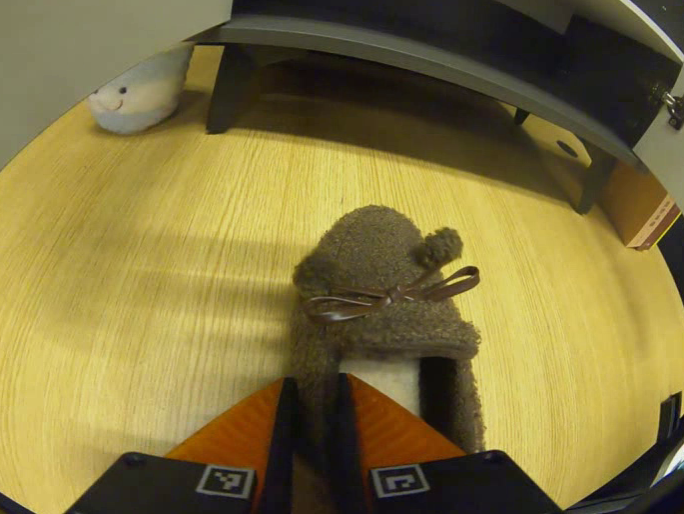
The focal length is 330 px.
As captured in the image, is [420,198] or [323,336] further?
[420,198]

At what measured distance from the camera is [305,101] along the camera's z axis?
37.5 cm

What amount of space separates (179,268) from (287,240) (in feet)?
0.281

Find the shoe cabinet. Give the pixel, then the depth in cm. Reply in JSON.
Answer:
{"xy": [414, 58], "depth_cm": 20.9}

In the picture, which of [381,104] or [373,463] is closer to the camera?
[373,463]

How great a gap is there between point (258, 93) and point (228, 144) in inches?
5.44

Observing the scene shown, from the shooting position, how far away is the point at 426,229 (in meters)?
0.285

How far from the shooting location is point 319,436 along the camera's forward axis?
12.6cm

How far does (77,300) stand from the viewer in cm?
16.9

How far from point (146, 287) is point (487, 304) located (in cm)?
26.9

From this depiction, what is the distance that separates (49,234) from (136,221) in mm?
88

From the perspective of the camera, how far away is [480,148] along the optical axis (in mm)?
403

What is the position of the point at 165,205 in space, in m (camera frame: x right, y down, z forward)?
(-0.148, -0.048, 0.235)

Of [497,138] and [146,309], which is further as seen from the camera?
[497,138]

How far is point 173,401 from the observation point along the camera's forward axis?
0.156 m

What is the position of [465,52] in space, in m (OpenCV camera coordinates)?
(0.146, -0.255, 0.269)

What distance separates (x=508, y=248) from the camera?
0.298 metres

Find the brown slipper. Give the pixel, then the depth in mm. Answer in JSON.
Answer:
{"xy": [386, 318], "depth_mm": 154}

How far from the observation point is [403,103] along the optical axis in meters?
0.434
